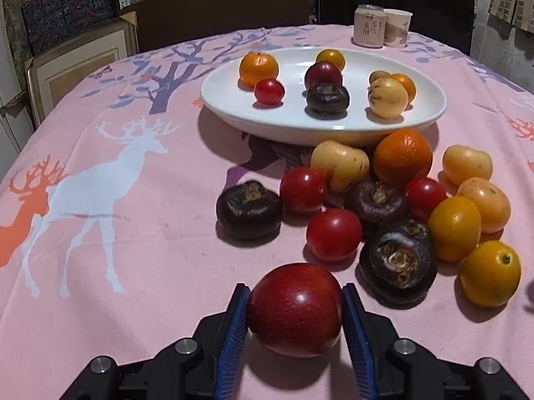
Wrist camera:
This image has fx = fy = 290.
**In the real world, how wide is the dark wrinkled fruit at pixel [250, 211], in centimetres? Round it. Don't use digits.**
Four centimetres

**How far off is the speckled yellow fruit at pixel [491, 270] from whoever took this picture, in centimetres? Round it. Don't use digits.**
Twelve centimetres

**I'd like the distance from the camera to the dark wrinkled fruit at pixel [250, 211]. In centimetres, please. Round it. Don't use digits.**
Seventeen centimetres

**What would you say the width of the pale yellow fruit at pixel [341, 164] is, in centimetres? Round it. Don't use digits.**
Three centimetres

